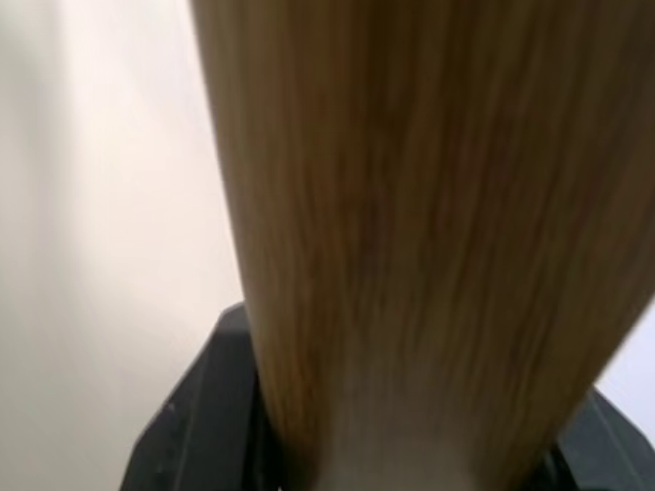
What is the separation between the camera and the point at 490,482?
61mm

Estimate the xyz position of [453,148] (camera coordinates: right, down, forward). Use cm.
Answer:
(0.9, -0.7, 4.2)

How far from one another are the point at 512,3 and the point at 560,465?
5.4cm

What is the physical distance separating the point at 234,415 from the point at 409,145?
0.036 m

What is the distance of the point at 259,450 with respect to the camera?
0.059 m

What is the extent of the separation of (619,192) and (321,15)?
0.025 metres

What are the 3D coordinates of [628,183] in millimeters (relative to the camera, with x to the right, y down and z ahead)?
(22, -5, 44)

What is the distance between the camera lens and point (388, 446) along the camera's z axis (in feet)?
0.200

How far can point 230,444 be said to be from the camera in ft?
0.197

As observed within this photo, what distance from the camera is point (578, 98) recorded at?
0.041 meters

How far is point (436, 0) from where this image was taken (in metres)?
0.039

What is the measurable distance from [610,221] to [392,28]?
2.2 centimetres

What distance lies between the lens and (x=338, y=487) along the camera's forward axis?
67mm

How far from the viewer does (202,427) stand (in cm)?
6.2

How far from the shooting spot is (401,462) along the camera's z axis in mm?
65

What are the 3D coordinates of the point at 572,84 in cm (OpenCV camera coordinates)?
(1.6, -1.1, 4.1)
